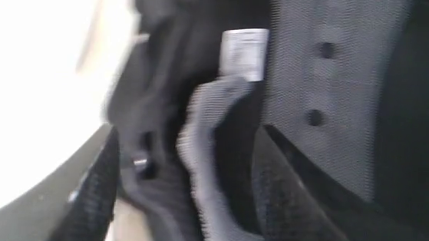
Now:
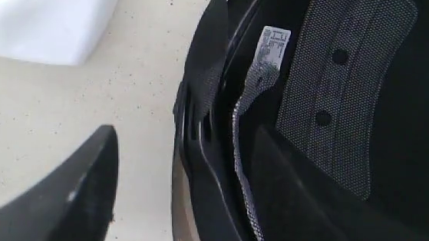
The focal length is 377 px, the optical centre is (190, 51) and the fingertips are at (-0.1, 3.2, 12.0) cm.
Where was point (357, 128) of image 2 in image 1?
[356, 125]
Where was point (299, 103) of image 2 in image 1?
[284, 104]
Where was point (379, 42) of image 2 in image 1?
[368, 31]
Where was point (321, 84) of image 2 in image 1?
[306, 81]
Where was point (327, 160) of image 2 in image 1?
[320, 163]
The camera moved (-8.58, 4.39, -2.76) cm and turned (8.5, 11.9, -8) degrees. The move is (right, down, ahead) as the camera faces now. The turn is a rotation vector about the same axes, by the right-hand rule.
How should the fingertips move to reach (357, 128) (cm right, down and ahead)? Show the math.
Match in image 1: (356, 125)
Lens distortion: small
Corrected for the turn = (356, 125) rotated by (-8.5, -11.9, 8) degrees = (259, 195)
Shift in x = 259 − 357 = -98 px
Pixels from centre = 259 − 190 = 69 px
Depth = (focal length × move right − pixels from centre × move ahead) / shift = (377 × (-8.58) − 69 × (-2.76)) / (-98) = (-3234.66 − (-190.44)) / (-98) = -3044.22 / (-98) = 31.1 cm
Right of the camera = (x − centre x) × depth / focal length = (357 − 190) × 31.1 / 377 = 13.8 cm
Down from the camera = (y − centre y) × depth / focal length = (128 − 51) × 31.1 / 377 = 6.4 cm
From the fingertips = (right, down, depth) − fingertips = (13.8, 6.4, 31.1) − (-0.1, 3.2, 12.0) = (13.9, 3.2, 19.1) cm
Would the fingertips close on that exact spot? no
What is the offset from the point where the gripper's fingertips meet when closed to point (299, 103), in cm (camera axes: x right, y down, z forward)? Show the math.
Match in image 1: (284, 104)
Lens distortion: small
Corrected for the turn = (284, 104) rotated by (-8.5, -11.9, 8) degrees = (194, 168)
Shift in x = 194 − 299 = -105 px
Pixels from centre = 194 − 190 = 4 px
Depth = (focal length × move right − pixels from centre × move ahead) / shift = (377 × (-8.58) − 4 × (-2.76)) / (-105) = (-3234.66 − (-11.04)) / (-105) = -3223.62 / (-105) = 30.7 cm
Right of the camera = (x − centre x) × depth / focal length = (299 − 190) × 30.7 / 377 = 8.9 cm
Down from the camera = (y − centre y) × depth / focal length = (103 − 51) × 30.7 / 377 = 4.2 cm
From the fingertips = (right, down, depth) − fingertips = (8.9, 4.2, 30.7) − (-0.1, 3.2, 12.0) = (9.0, 1.0, 18.7) cm
Would the fingertips close on that exact spot? no
